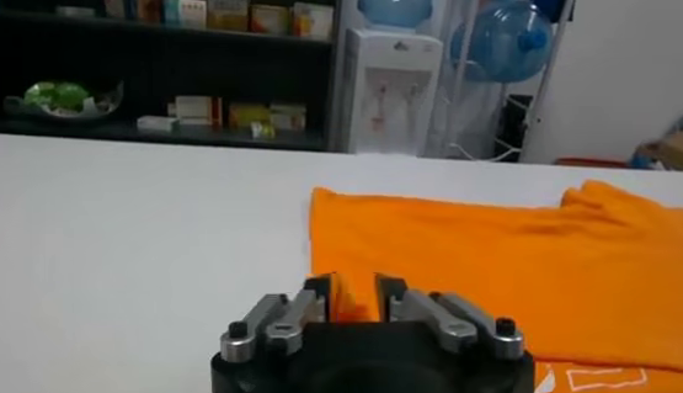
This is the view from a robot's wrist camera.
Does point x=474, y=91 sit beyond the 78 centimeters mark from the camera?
yes
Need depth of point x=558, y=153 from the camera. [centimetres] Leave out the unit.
206
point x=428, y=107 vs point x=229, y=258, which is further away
point x=428, y=107
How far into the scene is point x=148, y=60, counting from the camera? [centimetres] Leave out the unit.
161
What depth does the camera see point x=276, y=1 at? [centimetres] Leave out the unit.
159
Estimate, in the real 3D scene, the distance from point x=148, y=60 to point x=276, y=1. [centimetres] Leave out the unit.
57
